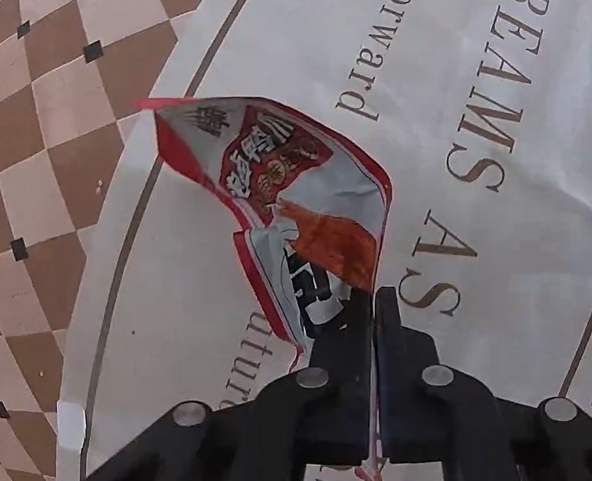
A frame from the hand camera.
Pixel (502, 276) is at a depth of 17.5 cm.
The picture puts pixel (99, 228) at a depth of 19.8 cm.
The range from the camera to pixel (102, 254) is 19.6 cm.
The z-distance from the camera to pixel (180, 253) is 18.8 cm.
Pixel (161, 31) appears at a camera distance of 20.0 cm.
The depth of pixel (468, 128) is 18.3 cm.
The Euclidean distance from pixel (161, 31) to pixel (483, 63) measures 18.7 cm.
From the viewpoint of this photo, pixel (483, 63) is 18.2 cm away.
